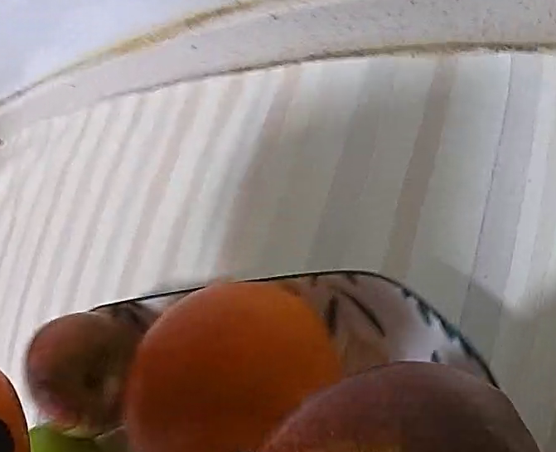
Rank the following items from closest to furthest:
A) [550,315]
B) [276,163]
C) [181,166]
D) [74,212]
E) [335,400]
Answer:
[335,400], [550,315], [276,163], [181,166], [74,212]

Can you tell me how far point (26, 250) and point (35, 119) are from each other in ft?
0.511

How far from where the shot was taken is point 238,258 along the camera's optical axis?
26.6 centimetres

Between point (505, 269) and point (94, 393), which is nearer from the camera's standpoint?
point (505, 269)

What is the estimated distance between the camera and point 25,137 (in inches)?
20.28

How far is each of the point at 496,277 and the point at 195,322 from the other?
11.5 centimetres

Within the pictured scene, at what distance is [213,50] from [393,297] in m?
0.213

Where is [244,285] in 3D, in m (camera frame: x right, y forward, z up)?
(-0.012, 0.177, -0.020)

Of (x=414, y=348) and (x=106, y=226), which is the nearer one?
(x=414, y=348)

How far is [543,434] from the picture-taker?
0.153 metres

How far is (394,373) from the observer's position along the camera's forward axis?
0.089m

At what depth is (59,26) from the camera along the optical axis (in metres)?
0.345

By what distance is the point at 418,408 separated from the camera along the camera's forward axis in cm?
8.0

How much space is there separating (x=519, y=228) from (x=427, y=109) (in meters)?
0.079

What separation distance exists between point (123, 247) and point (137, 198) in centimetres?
3.4

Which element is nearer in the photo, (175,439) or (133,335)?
(175,439)

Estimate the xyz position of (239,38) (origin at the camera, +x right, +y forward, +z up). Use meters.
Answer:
(-0.028, 0.299, 0.114)

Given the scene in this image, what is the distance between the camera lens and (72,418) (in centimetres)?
21.8

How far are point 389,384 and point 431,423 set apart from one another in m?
0.011

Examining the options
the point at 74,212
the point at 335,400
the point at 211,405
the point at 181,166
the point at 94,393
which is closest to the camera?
the point at 335,400

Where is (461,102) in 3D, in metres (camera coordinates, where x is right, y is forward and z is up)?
(0.083, 0.228, 0.061)

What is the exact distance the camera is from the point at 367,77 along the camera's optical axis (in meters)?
0.266

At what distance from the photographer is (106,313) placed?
0.248 m
